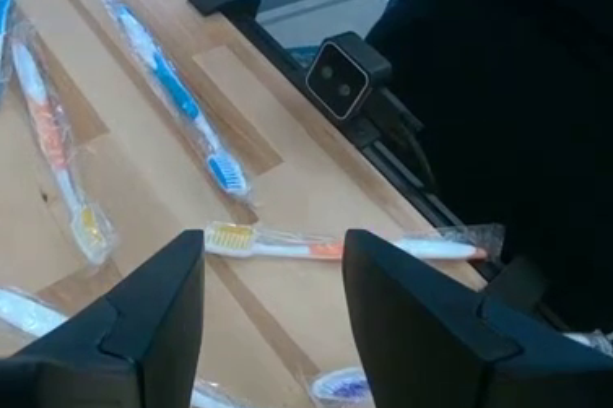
(1) You're trying to reach the loose toothbrushes at (44, 130). Move left or right?
Solution: Left, that's it.
(2) In the approach direction, what's the distance between the fingertips and the loose toothbrushes at (44, 130)? Measure in centimeters. A rough figure will do.
Solution: Close to 21 cm.
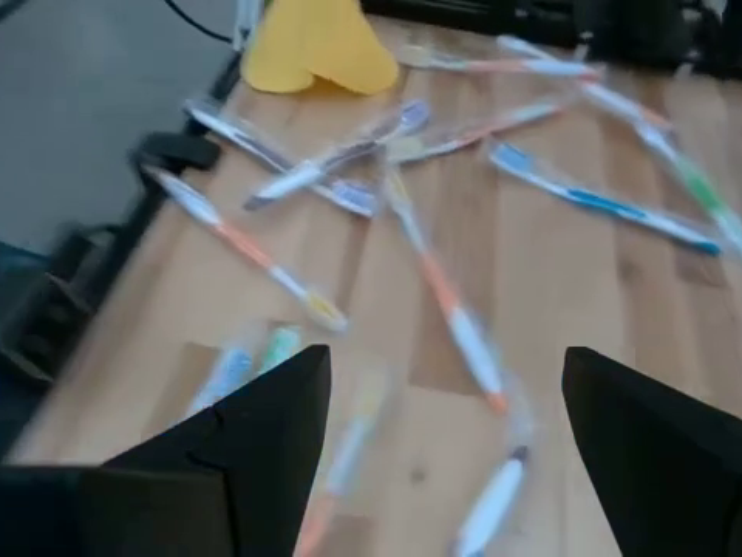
(3) You're trying to reach the toothbrushes at (469, 341). Move left or right?
Solution: Right, that's it.
(4) In the approach direction, what's the distance between the fingertips and the toothbrushes at (469, 341)? Measure in centimeters. A rough figure will do.
Solution: Close to 17 cm.
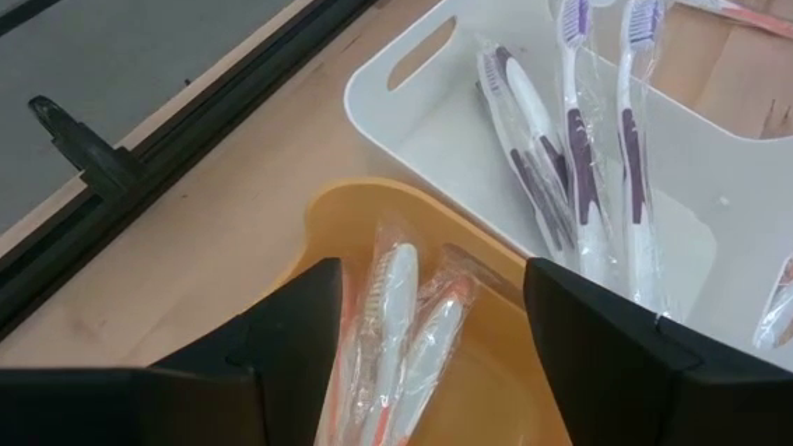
(5) You're trying to reach the white rectangular plastic bin at (733, 165). Move left or right?
Solution: Right, that's it.
(6) In the approach direction, what's the distance between the fingertips and the white rectangular plastic bin at (733, 165)? Measure in centimeters. A rough figure will do.
Solution: Close to 12 cm.
